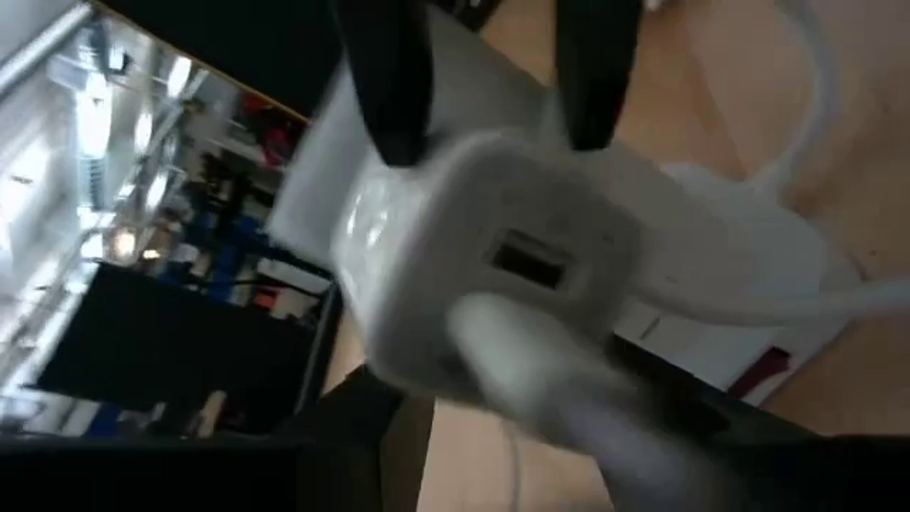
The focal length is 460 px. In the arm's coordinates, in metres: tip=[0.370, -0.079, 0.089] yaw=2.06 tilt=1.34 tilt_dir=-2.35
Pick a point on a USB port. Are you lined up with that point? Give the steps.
USB port: pixel (533, 262)
Where the gripper would land, going straight down: (720, 454)
Offset right in the picture ≈ 0.031 m, after correcting for the viewing angle (in raw pixels, the point is left of the landing spot)
Offset up in the picture ≈ -0.014 m, after correcting for the viewing angle (in raw pixels, the point is above the landing spot)
Picture right, in the arm's axes = (cos(yaw), sin(yaw)) = (cos(2.06), sin(2.06)) = (-0.470, 0.883)
Picture up, in the arm's axes = (-sin(yaw), cos(yaw)) = (-0.883, -0.470)
Move = offset right * picture right + offset up * picture up = 0.031 * (-0.470, 0.883) + (-0.014) * (-0.883, -0.470) = (-0.002, 0.034) m
New position = tip + move = (0.370, -0.079) + (-0.002, 0.034) = (0.368, -0.045) m
Distance to move = sqrt((-0.002)^2 + 0.034^2) = 0.034 m
Lined up (within 0.02 m)? 0.034 >= 0.02, so no
